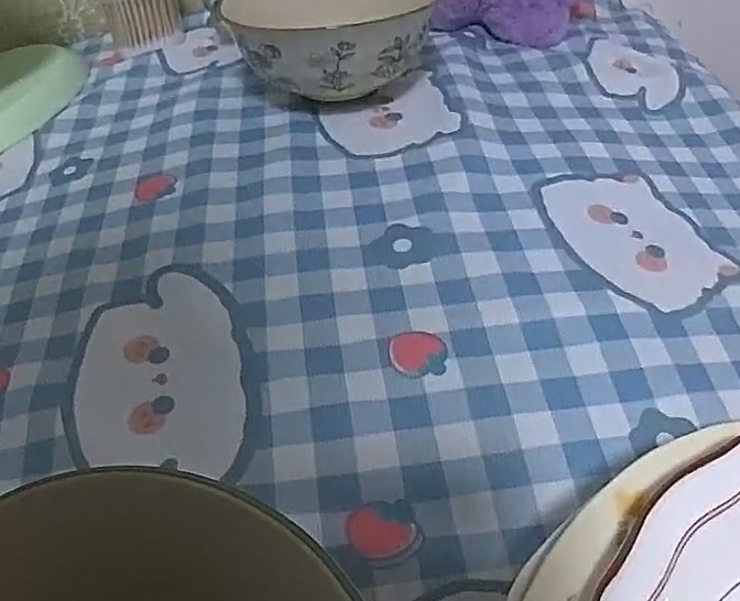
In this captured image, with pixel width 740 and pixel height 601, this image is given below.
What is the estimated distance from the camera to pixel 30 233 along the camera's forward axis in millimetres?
338

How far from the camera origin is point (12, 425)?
0.248 meters

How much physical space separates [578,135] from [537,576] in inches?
11.05

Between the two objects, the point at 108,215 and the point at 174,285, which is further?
the point at 108,215

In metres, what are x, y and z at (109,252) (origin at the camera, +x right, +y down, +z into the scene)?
(-0.126, -0.028, 0.318)

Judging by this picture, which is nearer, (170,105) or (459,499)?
(459,499)

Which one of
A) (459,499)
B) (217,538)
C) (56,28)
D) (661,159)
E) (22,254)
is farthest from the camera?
(56,28)

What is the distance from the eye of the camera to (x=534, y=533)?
205 millimetres

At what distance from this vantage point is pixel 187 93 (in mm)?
426

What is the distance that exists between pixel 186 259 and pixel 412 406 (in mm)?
133

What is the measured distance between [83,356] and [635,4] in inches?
20.51

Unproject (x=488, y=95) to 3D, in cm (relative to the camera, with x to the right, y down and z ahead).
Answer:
(7.0, -12.8, 40.0)

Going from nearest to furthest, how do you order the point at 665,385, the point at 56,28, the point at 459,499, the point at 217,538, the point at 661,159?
the point at 217,538 → the point at 459,499 → the point at 665,385 → the point at 661,159 → the point at 56,28

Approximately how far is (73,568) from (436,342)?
16.6 centimetres

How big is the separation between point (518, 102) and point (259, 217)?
0.178 m

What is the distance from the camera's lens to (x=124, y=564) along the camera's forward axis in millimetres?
133

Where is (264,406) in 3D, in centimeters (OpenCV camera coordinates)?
(-3.9, 3.9, 24.6)

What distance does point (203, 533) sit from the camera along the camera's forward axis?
0.130 m

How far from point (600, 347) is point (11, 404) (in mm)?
242

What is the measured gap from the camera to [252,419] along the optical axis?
0.242 metres

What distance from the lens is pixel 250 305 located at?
28.3cm

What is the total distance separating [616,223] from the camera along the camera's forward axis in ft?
1.034

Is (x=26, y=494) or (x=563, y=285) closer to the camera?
(x=26, y=494)
